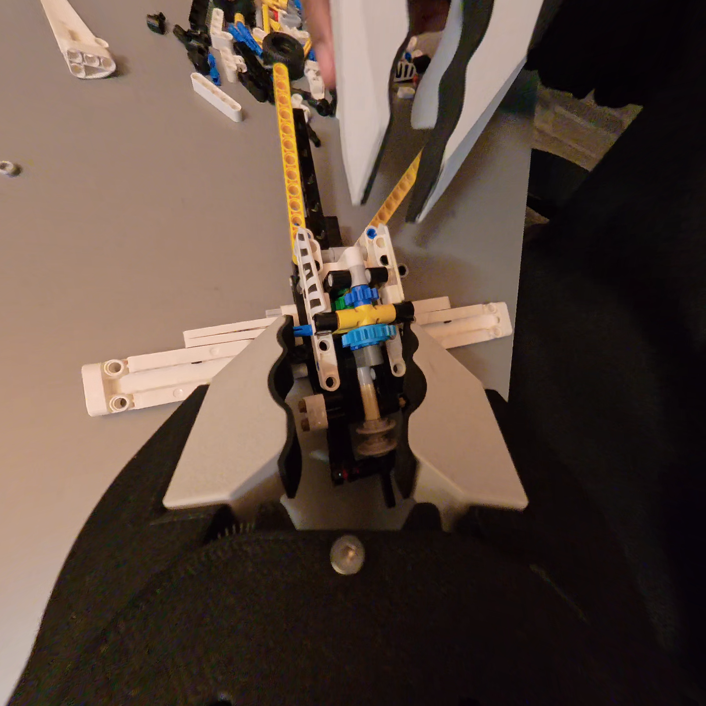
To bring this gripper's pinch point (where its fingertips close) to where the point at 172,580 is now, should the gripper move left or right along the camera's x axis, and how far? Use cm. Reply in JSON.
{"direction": "left", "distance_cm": 2.9}

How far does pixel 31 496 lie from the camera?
121 millimetres

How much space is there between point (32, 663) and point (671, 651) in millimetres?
231

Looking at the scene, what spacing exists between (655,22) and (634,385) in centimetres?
24.5

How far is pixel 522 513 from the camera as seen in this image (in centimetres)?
6.0

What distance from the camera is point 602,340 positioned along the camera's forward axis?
0.179 meters

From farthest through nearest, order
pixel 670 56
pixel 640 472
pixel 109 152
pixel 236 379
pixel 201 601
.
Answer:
pixel 670 56
pixel 109 152
pixel 640 472
pixel 236 379
pixel 201 601

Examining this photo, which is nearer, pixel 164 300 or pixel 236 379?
pixel 236 379

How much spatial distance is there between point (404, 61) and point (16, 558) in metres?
0.400

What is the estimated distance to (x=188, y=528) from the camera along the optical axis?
0.057m

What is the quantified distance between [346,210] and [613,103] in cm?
25.7

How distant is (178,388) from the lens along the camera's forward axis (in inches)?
5.54

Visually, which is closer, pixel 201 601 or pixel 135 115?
pixel 201 601

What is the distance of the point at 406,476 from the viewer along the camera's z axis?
0.255ft

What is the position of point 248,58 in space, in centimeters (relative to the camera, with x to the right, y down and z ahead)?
(-7.5, -21.0, 21.1)

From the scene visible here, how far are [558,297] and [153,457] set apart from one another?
244mm

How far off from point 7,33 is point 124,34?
63 millimetres

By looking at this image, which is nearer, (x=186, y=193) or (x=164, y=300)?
(x=164, y=300)

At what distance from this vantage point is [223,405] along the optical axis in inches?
3.37

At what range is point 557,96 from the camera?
5.428 ft

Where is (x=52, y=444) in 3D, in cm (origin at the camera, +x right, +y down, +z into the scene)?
(-13.0, 4.0, 12.8)

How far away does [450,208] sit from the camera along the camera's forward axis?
0.228 metres

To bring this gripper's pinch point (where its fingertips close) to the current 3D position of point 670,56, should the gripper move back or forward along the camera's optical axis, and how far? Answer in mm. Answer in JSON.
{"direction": "forward", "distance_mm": 50}

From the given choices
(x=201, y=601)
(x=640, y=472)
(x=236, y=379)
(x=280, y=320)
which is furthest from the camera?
(x=640, y=472)

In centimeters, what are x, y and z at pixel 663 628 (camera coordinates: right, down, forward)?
(14.3, 12.7, 13.6)

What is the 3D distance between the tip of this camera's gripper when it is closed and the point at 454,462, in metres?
0.095

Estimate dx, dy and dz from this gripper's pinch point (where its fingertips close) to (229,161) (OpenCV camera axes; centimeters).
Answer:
(-8.0, -11.0, 4.0)
